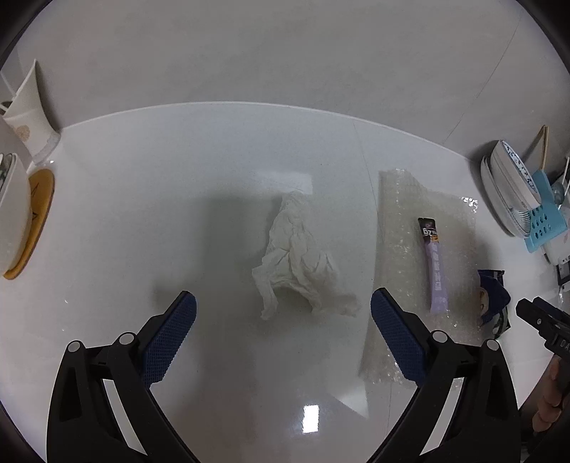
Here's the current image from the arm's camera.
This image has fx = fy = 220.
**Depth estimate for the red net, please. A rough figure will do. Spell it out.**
not in this picture

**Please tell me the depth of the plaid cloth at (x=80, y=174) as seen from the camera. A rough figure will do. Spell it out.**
not in view

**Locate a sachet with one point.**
(x=435, y=264)

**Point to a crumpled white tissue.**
(x=299, y=260)

